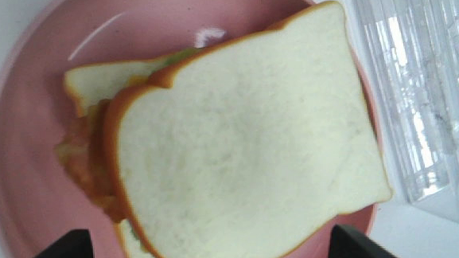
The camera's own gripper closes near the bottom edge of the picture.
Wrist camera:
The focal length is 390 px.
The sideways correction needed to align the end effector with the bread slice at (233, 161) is 0.011 meters right.
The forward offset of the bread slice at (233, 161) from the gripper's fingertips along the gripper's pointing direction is 0.057 meters.
